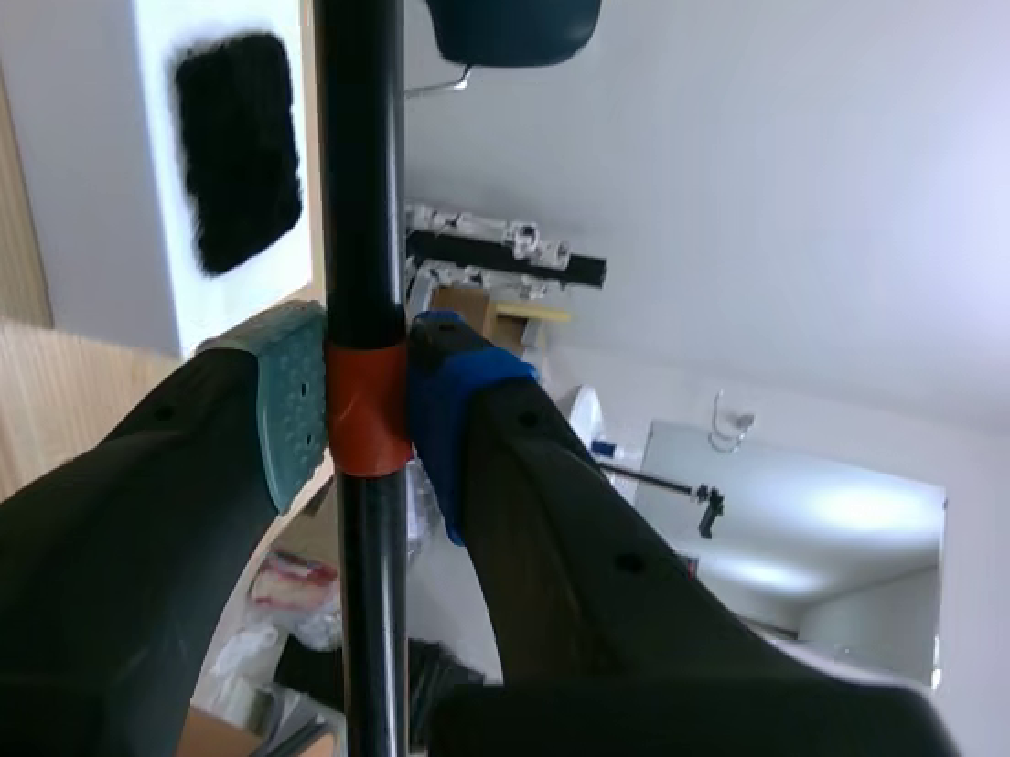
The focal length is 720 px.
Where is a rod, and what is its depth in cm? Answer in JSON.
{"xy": [357, 99], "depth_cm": 10.5}
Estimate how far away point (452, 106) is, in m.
1.827
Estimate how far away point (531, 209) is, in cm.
206.9
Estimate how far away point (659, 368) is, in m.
2.563
